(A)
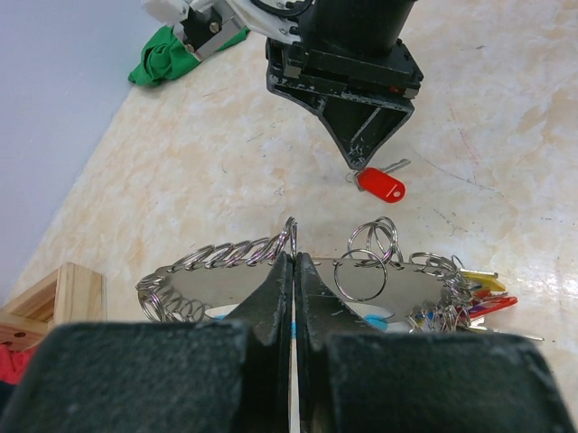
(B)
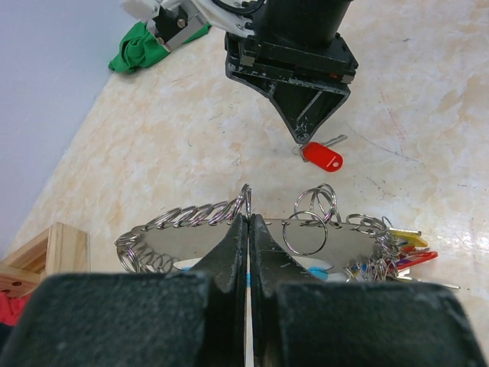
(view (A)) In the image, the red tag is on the right.
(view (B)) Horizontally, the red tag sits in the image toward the right.
